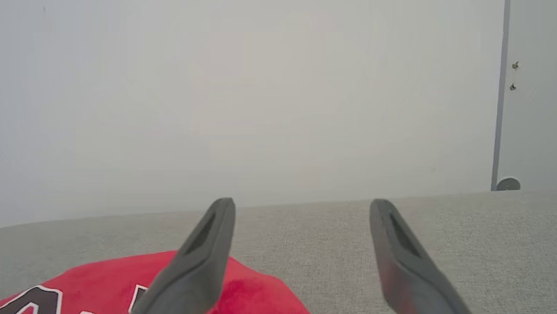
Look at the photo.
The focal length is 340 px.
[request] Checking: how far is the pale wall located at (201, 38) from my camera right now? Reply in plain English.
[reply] Relative to the camera, the pale wall located at (201, 38) sits at a depth of 58.8 centimeters.
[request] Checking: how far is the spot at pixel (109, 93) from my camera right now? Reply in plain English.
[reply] Relative to the camera, the spot at pixel (109, 93) sits at a depth of 64.9 centimeters.
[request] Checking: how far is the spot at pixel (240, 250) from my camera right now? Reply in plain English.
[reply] Relative to the camera, the spot at pixel (240, 250) sits at a depth of 38.5 centimeters.
